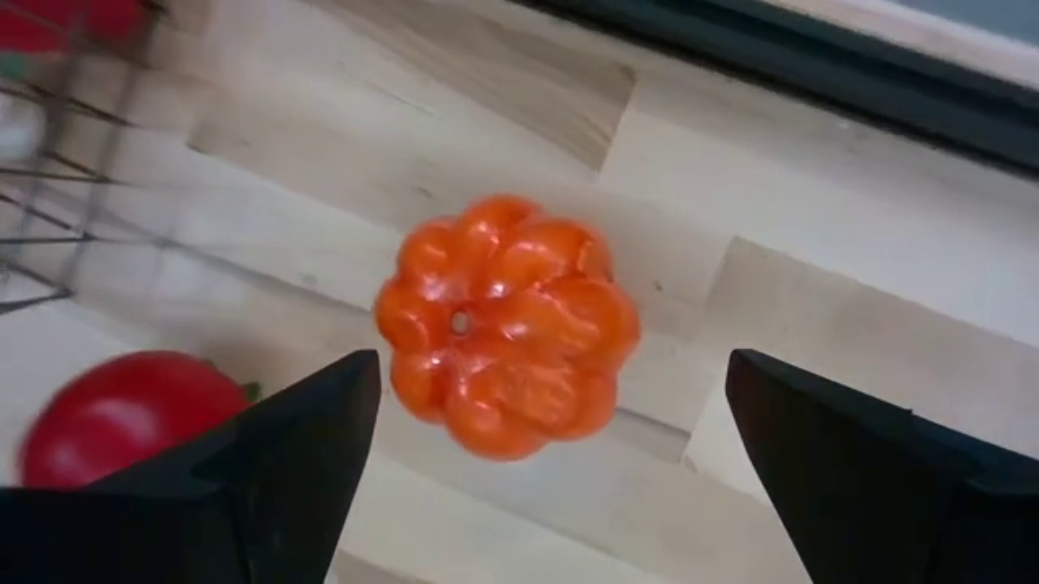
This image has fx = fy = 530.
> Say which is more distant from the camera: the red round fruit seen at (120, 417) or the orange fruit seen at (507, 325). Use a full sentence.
For the red round fruit seen at (120, 417) versus the orange fruit seen at (507, 325), the deeper object is the red round fruit.
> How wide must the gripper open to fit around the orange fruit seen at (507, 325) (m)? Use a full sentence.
The orange fruit seen at (507, 325) is roughly 0.070 m across.
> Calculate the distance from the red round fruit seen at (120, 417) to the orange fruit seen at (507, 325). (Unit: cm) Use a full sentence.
The Euclidean distance from the red round fruit seen at (120, 417) to the orange fruit seen at (507, 325) measures 12.8 cm.
